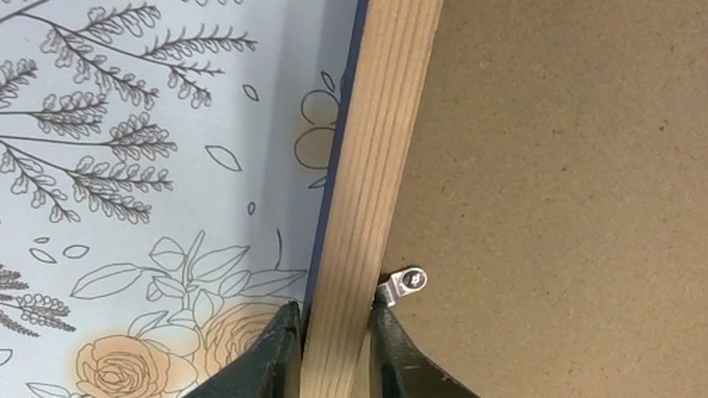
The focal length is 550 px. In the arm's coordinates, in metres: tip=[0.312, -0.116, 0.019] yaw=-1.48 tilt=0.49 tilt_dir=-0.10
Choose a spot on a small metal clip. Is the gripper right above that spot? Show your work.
Small metal clip: pixel (408, 280)
Going straight down, the gripper lands at: (336, 323)
Error right in the picture ≈ 0.021 m
Error up in the picture ≈ 0.008 m
Picture right, in the arm's axes = (cos(yaw), sin(yaw)) = (cos(-1.48), sin(-1.48)) = (0.091, -0.996)
Picture up, in the arm's axes = (-sin(yaw), cos(yaw)) = (0.996, 0.091)
Move = error right × picture right + error up × picture up = 0.021 × (0.091, -0.996) + 0.008 × (0.996, 0.091) = (0.010, -0.020) m
Goal = tip + move = (0.312, -0.116) + (0.010, -0.020) = (0.322, -0.136) m
Length of the move = √(0.010² + (-0.020)²) = 0.022 m
Lined up (within 0.02 m)? 0.022 ≥ 0.02, so no
